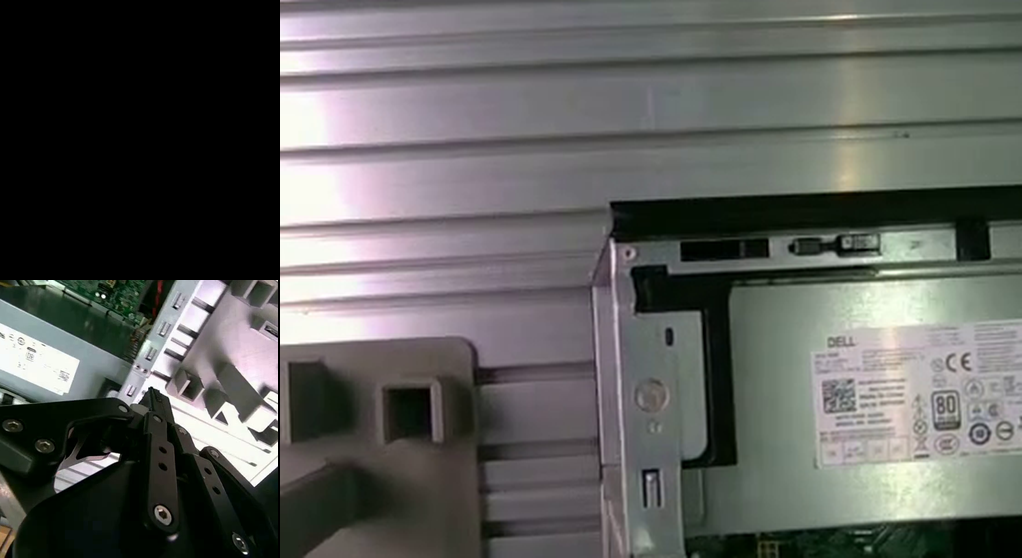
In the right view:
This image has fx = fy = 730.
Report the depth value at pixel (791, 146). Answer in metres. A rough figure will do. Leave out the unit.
0.40
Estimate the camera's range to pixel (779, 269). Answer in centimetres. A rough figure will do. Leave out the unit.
22
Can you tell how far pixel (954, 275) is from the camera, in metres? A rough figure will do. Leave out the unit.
0.24
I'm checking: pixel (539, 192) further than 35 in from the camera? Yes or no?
No
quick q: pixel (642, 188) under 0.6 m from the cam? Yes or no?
Yes
